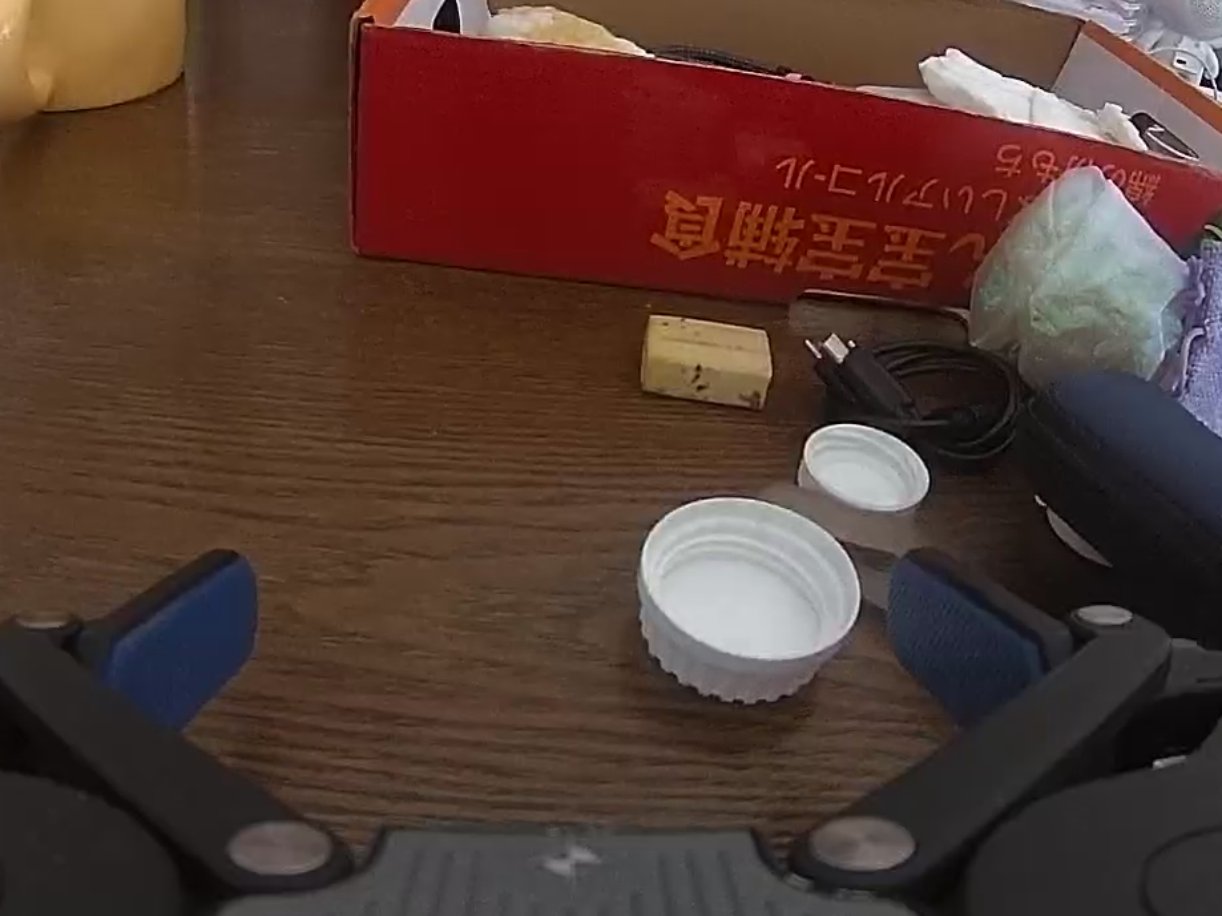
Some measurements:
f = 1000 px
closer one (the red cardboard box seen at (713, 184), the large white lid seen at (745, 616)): large white lid
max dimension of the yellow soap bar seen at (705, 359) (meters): 0.03
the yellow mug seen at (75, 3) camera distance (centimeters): 34
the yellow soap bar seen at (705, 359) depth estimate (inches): 9
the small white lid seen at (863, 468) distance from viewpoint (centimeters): 22
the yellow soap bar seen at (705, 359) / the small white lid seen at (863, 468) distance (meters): 0.05
